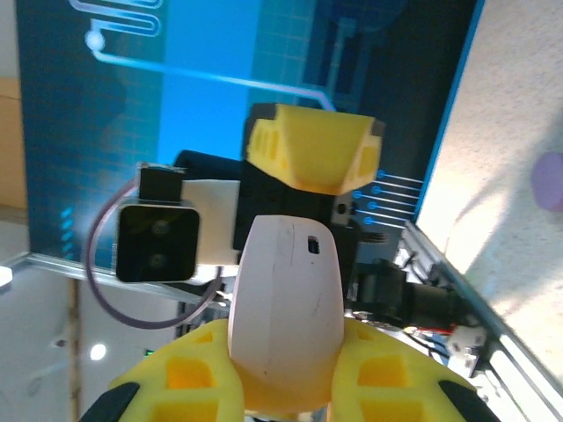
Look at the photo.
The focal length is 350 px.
Prompt: Report the depth value at the surface at (18, 61). No need to be exact. Tell me briefly.
Response: 758mm or so.

Prompt: How far away does the case at pixel (286, 302) sit from the point where this was shot? No need to be exact. Tell me briefly.
Response: 77mm.

Prompt: Which sits closer to the camera, the surface at (279, 314) or the surface at (506, 232), in this frame? Answer in a sentence.
Response: It looks like the surface at (279, 314) is nearer.

Prompt: Find which of the surface at (125, 40) and the surface at (32, 353) lies farther from the camera. Answer in a sentence.
Response: I think the surface at (32, 353).

Prompt: Judging from the image, how far is the surface at (125, 40) from the case at pixel (286, 302)? No need to be exact. Tell me briefly.
Response: About 834mm, straight-line.

